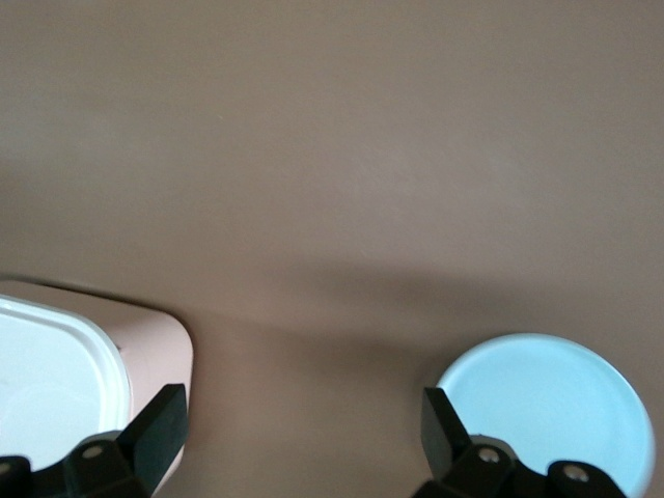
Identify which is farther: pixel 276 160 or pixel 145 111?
pixel 145 111

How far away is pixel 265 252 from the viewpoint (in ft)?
1.406

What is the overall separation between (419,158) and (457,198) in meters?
0.053

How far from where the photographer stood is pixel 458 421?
0.407 feet

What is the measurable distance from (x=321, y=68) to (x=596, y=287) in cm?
33.4

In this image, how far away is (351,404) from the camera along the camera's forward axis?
1.371 ft

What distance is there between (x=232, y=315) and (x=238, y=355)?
44mm

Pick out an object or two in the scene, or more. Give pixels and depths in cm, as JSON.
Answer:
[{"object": "blue plate", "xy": [549, 404], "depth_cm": 37.2}]

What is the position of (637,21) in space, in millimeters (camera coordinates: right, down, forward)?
(260, -197, 342)

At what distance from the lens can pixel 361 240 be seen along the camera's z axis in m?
0.405

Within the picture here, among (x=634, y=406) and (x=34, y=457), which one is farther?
(x=634, y=406)

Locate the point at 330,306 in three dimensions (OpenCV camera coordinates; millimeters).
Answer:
(-4, 58, 416)

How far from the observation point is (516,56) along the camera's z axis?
0.364 m

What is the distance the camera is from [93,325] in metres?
0.330

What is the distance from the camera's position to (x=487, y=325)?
1.256 ft

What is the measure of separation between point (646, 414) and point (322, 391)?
11.54 inches

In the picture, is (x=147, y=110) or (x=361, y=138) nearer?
(x=361, y=138)

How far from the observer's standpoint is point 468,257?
38.3cm
